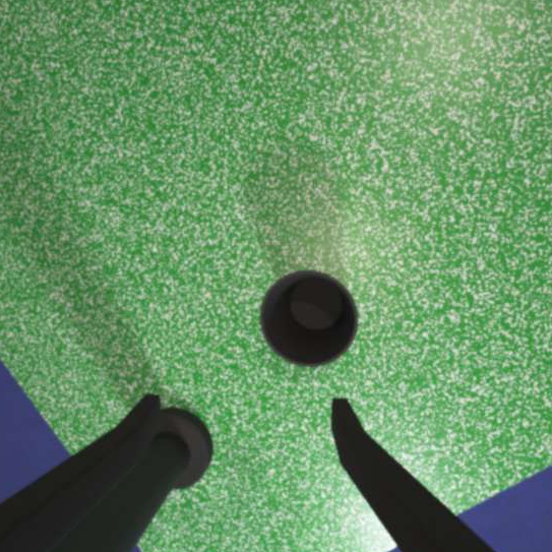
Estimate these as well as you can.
### Please report the distance between the lens and the cup at (308, 318).
43.9 cm

### Tell me the distance from the camera to pixel (18, 294).
50.5 cm

### What distance is pixel (406, 170) from the camera at?
40.9 cm

### Estimate how far from the lens pixel (302, 142) is.
42.4 cm

